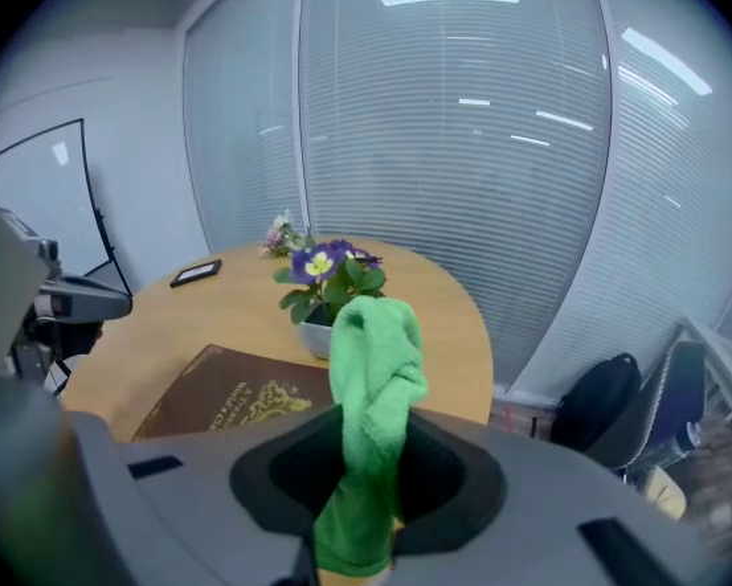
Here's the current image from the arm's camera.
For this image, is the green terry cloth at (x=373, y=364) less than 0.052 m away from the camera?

Nope.

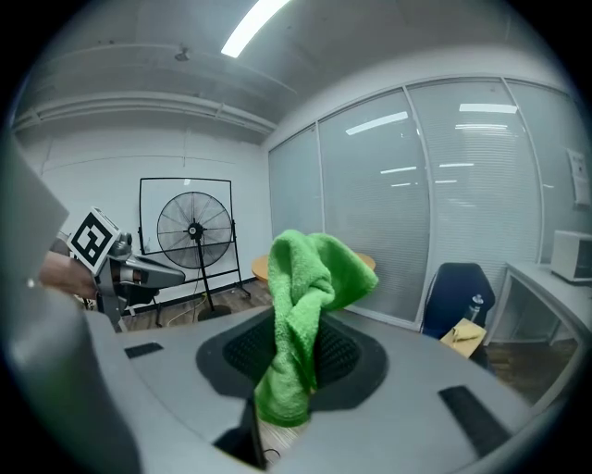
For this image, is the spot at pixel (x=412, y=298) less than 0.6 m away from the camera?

Nope.

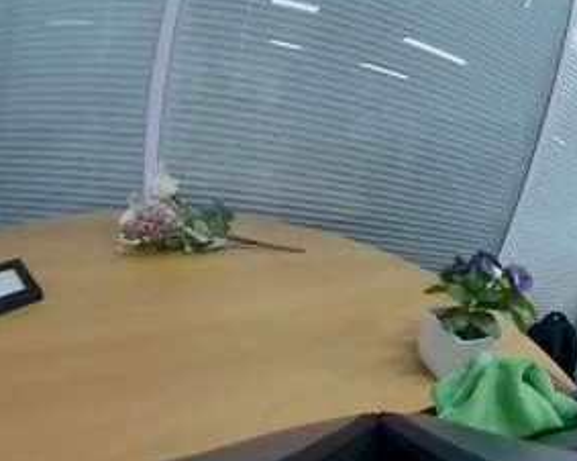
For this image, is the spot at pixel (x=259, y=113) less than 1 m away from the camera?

Yep.

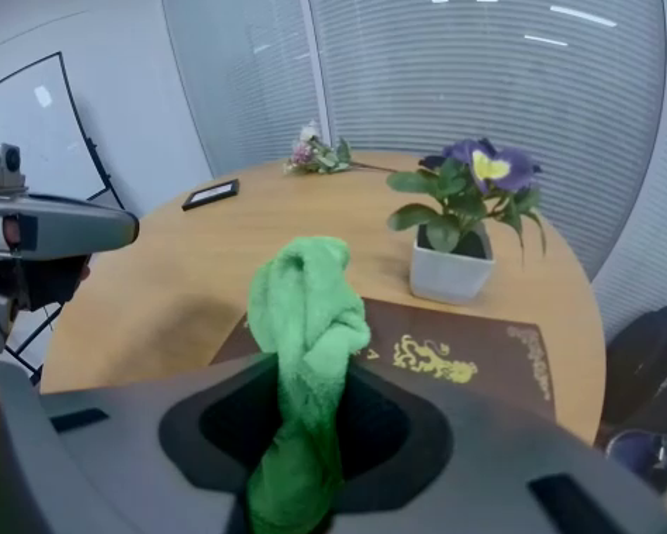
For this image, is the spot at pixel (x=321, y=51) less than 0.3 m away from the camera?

Nope.

